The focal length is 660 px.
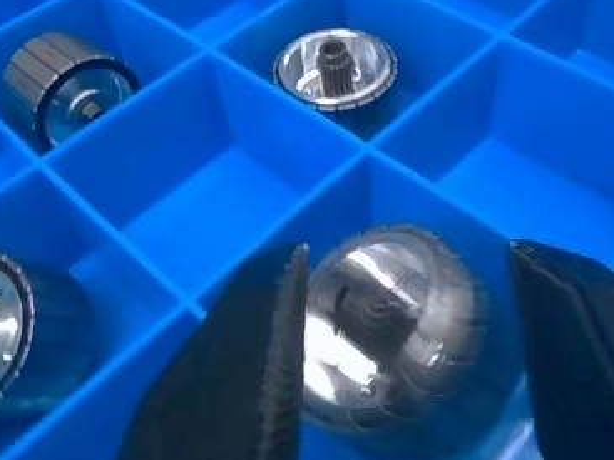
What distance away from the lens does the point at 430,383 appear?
9.7cm

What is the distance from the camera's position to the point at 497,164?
0.176 m

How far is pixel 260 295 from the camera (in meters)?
0.092

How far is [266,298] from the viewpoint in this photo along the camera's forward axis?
9.1 centimetres

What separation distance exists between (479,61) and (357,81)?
35 millimetres

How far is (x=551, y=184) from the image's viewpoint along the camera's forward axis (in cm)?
16.9

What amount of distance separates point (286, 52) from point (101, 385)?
0.337ft

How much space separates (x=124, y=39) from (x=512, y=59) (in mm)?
115

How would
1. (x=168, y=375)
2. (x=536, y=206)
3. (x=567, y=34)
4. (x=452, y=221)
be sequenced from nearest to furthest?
(x=168, y=375), (x=452, y=221), (x=536, y=206), (x=567, y=34)

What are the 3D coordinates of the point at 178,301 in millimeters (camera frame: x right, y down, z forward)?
(-25, 14, 129)

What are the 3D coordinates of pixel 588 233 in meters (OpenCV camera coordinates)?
(0.070, 0.001, 0.160)

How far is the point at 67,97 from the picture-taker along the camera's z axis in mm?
182

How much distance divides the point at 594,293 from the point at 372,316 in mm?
38

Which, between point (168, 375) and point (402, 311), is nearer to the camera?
point (168, 375)

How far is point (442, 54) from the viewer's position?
17.6 cm

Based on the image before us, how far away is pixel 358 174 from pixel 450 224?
0.023 metres

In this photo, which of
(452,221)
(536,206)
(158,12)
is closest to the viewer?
(452,221)

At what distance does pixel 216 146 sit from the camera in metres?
0.187

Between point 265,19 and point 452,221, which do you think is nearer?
point 452,221

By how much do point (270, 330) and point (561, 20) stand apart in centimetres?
14.5

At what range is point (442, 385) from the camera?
0.353 ft

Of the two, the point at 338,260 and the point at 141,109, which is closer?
the point at 338,260

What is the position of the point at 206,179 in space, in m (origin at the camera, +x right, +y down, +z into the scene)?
(-0.028, -0.014, 0.185)
